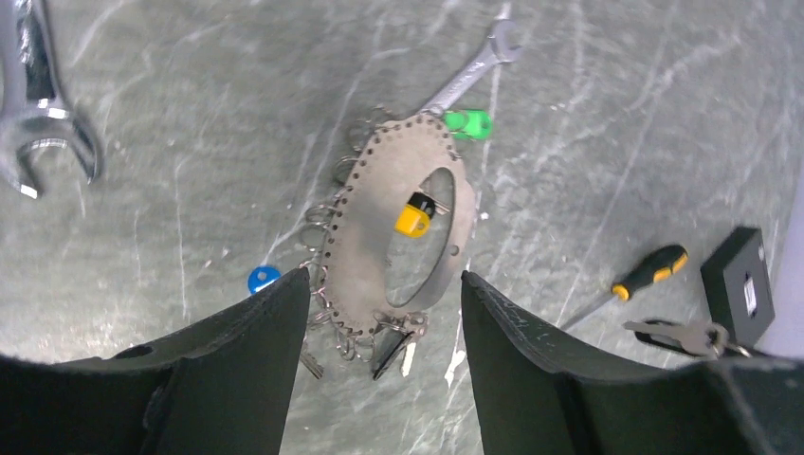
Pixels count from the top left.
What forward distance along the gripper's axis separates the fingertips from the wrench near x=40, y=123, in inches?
It's 3.6 in.
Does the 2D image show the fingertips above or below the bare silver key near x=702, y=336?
The fingertips appear above the bare silver key near x=702, y=336 in the 2D image.
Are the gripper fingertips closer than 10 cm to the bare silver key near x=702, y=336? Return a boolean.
false
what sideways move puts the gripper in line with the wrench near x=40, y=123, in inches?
About 7.1 in to the left.
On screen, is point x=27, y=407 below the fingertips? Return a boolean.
True.
